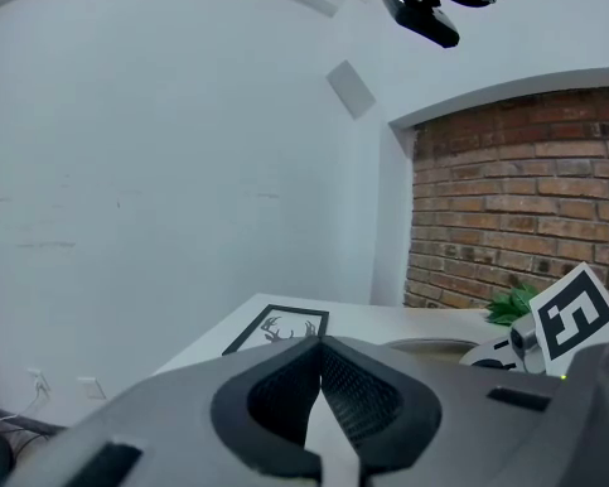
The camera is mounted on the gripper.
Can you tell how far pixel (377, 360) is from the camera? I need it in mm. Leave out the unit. 74
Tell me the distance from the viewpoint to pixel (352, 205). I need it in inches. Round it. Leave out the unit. 31
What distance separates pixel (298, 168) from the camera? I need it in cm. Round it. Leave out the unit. 67
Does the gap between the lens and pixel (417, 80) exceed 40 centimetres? Yes.
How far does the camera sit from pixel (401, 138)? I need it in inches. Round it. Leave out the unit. 28
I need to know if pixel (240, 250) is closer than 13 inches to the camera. No.
